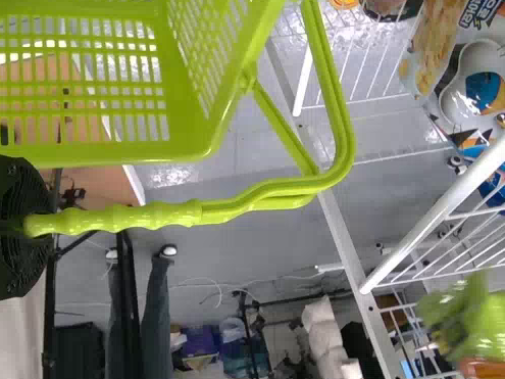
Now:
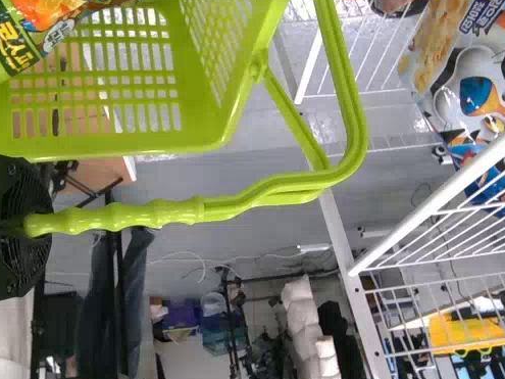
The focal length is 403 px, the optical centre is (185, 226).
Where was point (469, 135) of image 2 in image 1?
[481, 135]
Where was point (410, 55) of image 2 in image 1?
[410, 58]
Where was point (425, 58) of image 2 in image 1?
[426, 59]
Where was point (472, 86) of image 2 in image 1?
[479, 83]
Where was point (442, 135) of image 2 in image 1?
[451, 137]
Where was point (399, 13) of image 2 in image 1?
[393, 17]
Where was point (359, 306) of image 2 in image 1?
[373, 327]
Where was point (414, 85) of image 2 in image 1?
[417, 88]
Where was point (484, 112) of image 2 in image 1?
[494, 110]
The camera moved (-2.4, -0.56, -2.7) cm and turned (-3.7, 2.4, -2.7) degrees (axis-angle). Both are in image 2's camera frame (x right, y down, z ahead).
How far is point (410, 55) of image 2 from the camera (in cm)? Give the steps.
In image 1: (410, 58)
Lens distortion: small
Without the rotation = (410, 58) rotated by (3.7, -2.4, 2.7) degrees = (403, 41)
Parallax in y = 41 − 55 = -14 px
Pixels from centre = 41 − 226 = -185 px
Depth = (focal length × move down − pixels from centre × move ahead) / parallax = (403 × (-0.56) − (-185) × (-2.7)) / (-14) = (-225.68 − 499.5) / (-14) = -725.18 / (-14) = 51.8 cm
